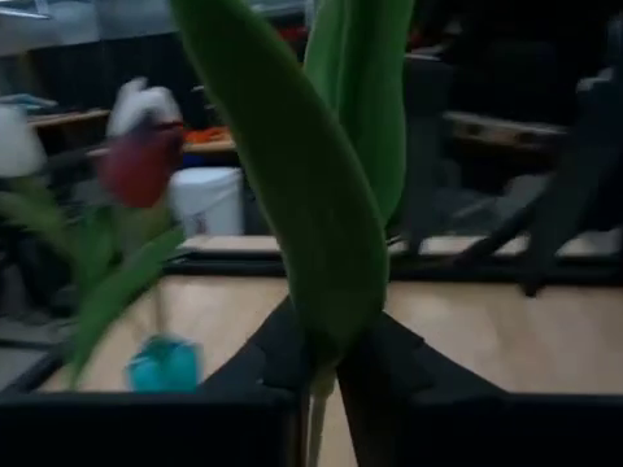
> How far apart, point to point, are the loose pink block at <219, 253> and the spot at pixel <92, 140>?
Not in the image
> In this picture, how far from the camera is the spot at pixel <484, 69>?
180 mm
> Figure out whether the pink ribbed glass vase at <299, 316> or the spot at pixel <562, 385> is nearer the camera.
Not in frame
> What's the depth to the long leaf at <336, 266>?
84 mm
